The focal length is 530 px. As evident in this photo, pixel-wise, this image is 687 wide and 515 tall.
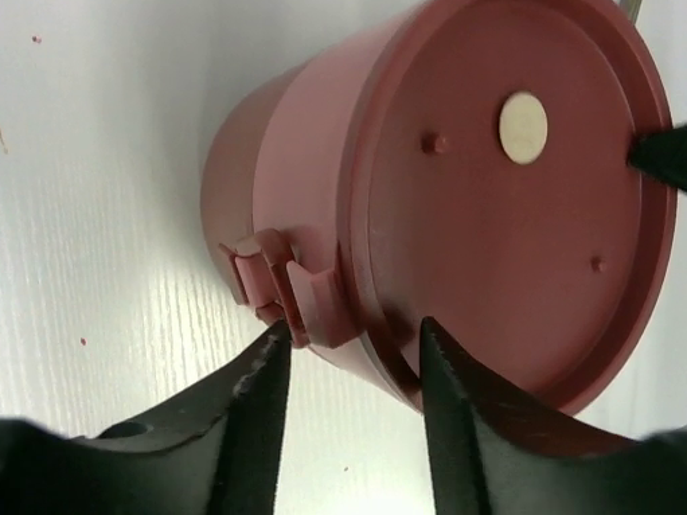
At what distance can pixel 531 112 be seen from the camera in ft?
0.534

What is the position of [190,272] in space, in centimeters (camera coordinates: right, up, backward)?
(-7.9, -0.8, -27.6)

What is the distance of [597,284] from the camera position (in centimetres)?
19.0

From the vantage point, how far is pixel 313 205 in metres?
0.142

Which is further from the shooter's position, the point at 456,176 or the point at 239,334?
the point at 239,334

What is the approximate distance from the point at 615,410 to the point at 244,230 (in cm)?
43.5

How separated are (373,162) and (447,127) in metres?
0.034

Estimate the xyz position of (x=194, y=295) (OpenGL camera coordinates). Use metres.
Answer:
(-0.078, -0.020, -0.278)

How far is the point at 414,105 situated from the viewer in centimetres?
14.3

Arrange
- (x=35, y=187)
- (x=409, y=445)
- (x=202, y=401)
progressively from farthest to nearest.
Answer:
(x=409, y=445) → (x=35, y=187) → (x=202, y=401)

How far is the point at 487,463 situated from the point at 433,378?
45 millimetres

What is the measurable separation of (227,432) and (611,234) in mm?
166

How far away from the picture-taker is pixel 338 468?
33.4cm

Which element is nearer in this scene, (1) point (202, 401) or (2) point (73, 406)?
(1) point (202, 401)

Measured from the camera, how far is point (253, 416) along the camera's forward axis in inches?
3.70

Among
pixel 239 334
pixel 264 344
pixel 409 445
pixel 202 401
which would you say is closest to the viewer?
pixel 202 401

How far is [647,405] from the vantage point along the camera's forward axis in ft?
1.666

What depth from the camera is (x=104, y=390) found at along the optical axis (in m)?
0.261

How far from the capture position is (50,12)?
23.3cm

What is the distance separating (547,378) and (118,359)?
20.0 cm

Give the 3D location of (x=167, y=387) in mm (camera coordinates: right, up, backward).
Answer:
(-92, -68, -276)

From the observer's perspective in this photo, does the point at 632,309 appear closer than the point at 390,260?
No
